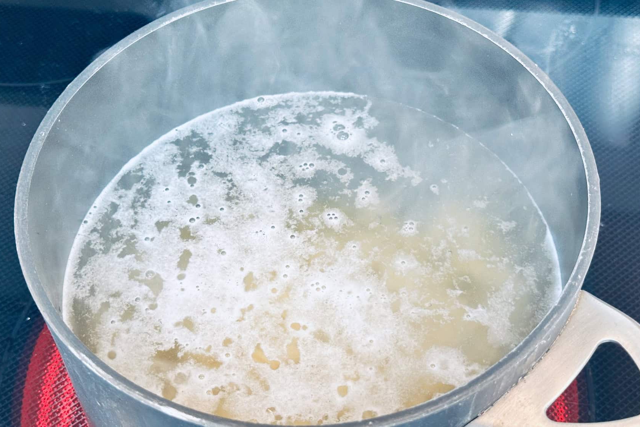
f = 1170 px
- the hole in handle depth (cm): 43.3
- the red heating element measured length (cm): 20.8
